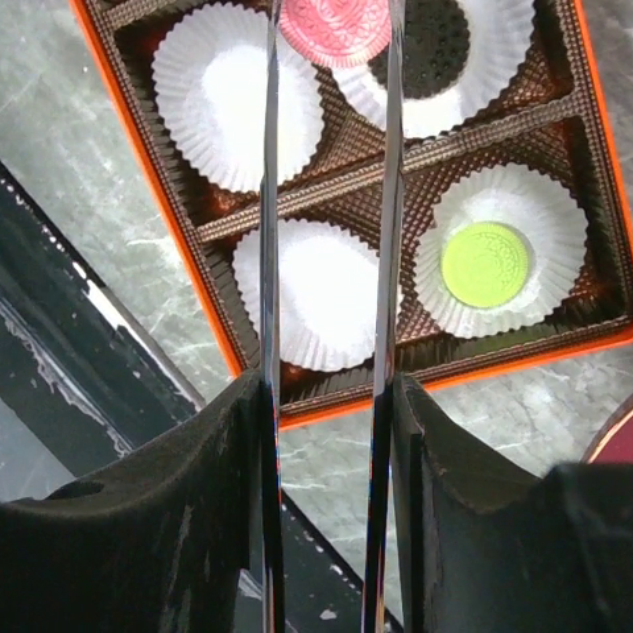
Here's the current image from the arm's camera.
### Starting at the green disc in the picture, which horizontal direction leads away from the pink cookie, right or left? Return JSON.
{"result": "right"}

### If the green disc were pushed a little toward the right edge of the frame, would it get farther from the centre? Return JSON.
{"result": "yes"}

### A list sorted from nearest to farthest from the camera puts the green disc before the pink cookie. Is that order wrong or correct? Return JSON.
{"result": "wrong"}

### If the camera rolled a half turn around its lens axis, which side of the image would the orange compartmented box at column 540, row 108 be on, right or left? Return JSON.
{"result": "left"}

